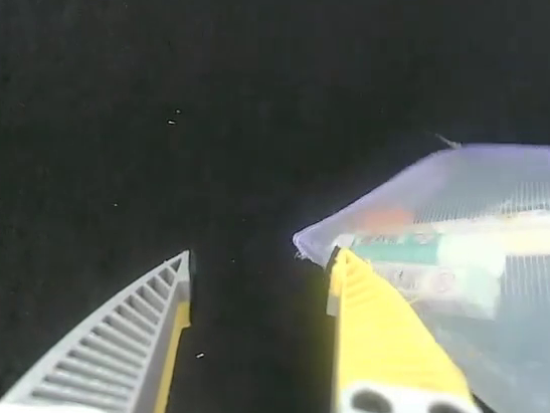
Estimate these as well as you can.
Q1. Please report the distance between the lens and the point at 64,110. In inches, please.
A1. 10.6 in

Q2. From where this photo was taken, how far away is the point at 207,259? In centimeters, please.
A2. 28.2 cm

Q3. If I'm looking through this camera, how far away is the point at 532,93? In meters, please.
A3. 0.326 m

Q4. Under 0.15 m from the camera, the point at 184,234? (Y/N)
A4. N

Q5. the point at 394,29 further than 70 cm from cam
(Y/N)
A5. N

